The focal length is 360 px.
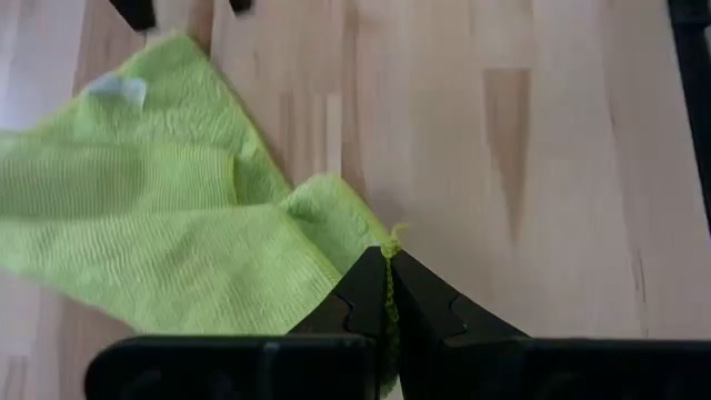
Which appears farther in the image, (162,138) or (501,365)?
(162,138)

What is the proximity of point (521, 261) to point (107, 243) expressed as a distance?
239 millimetres

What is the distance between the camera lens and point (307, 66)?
0.790 feet

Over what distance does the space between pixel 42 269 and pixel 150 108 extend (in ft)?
0.36

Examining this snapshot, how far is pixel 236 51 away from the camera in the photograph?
241mm

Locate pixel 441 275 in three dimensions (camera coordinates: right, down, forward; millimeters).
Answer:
(51, 43, 218)

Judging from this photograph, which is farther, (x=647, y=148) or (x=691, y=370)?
(x=647, y=148)

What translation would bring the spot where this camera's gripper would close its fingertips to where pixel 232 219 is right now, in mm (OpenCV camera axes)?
(-80, -10, 91)

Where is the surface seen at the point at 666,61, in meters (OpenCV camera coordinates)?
(0.215, -0.099, 0.248)

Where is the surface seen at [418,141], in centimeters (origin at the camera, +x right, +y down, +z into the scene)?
(3.9, -4.0, 23.3)

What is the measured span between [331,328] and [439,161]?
0.19m

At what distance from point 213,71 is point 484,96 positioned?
0.593 feet

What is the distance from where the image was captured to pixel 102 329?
0.21 metres

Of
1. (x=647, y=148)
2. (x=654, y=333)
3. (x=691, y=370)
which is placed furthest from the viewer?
(x=647, y=148)

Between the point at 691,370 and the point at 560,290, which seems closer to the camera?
the point at 691,370

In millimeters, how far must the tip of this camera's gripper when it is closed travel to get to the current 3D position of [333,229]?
98

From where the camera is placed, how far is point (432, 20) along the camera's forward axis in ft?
0.82

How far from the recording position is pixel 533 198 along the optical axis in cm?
22.8

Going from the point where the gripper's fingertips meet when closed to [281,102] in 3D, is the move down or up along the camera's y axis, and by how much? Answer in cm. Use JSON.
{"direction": "up", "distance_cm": 8.5}

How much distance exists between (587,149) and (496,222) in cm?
8.1

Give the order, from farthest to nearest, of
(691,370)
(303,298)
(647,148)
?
(647,148) > (303,298) > (691,370)

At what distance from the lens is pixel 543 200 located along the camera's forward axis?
8.97 inches

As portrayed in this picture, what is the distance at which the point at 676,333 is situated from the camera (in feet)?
0.70

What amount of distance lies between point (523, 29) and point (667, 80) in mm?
104

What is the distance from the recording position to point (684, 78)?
24.5 centimetres

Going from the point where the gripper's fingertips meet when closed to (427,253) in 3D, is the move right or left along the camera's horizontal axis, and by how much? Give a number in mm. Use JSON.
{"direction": "right", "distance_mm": 32}

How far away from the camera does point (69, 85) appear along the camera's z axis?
0.23 m
